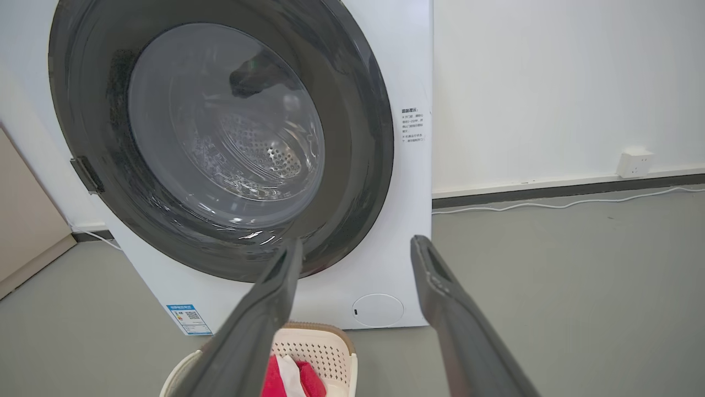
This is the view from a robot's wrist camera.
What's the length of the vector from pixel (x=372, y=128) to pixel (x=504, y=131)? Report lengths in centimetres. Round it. I'd say 82 cm.
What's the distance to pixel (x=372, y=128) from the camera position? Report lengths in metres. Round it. I'd say 0.34 m.
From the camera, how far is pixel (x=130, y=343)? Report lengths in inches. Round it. Its depth is about 27 in.
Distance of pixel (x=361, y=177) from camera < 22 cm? nope
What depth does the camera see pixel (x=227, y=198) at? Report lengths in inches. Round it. It's 18 in away.
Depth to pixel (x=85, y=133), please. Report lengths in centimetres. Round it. Its depth is about 37 cm.
